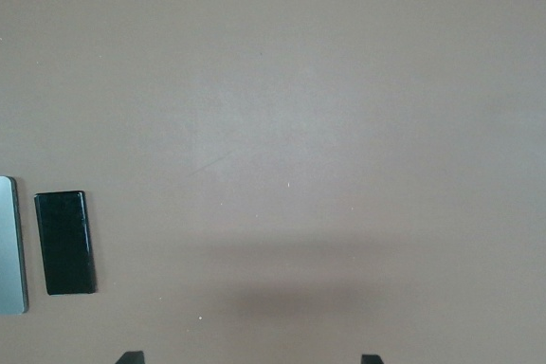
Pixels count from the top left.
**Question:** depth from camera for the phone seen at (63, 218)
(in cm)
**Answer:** ~54.4 cm

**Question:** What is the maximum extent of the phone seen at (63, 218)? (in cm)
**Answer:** ~15.4 cm

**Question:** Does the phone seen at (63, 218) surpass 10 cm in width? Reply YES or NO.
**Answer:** NO

